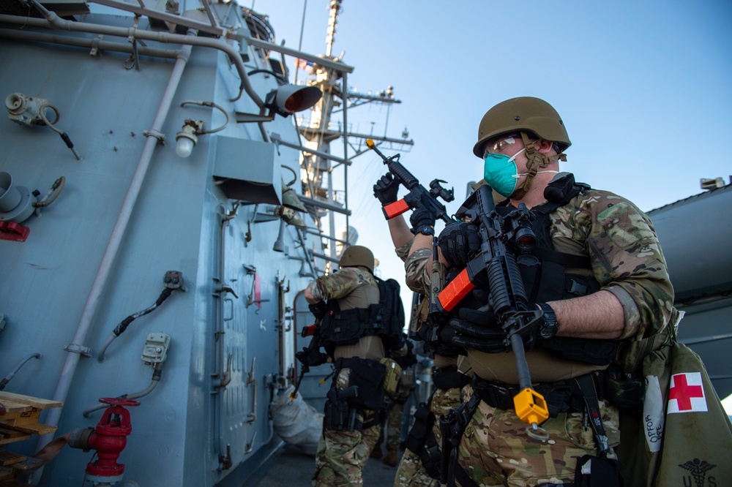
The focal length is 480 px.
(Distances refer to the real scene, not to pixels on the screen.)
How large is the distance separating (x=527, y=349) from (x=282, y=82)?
355cm

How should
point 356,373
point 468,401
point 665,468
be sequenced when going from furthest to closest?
point 356,373 → point 468,401 → point 665,468

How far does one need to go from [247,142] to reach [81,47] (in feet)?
3.96

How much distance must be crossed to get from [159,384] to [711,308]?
3328mm

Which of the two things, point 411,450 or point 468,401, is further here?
point 411,450

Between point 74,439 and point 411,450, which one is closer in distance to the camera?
point 74,439

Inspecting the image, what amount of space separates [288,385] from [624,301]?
3755 millimetres

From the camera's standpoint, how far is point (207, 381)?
8.75 ft

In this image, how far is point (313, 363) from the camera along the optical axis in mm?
4156

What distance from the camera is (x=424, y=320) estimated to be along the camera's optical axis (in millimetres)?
3324

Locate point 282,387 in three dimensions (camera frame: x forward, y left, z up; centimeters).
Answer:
(438, 77, -133)

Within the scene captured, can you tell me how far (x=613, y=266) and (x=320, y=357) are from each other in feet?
10.2

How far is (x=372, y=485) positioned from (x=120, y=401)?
2813 millimetres

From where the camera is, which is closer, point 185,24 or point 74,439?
point 74,439

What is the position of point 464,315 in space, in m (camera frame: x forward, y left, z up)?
(1.50, -0.31, -0.23)

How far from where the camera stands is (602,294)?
1.37 meters

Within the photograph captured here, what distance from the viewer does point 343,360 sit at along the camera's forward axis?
3674 millimetres

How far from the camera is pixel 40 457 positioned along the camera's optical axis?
1.99 metres

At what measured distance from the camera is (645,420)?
5.17ft

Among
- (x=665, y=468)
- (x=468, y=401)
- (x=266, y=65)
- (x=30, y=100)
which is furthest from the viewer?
(x=266, y=65)

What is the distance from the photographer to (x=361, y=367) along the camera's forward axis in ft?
11.6

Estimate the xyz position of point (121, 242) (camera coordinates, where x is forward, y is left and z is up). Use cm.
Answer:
(257, 132, 1)

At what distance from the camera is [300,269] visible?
6465 mm
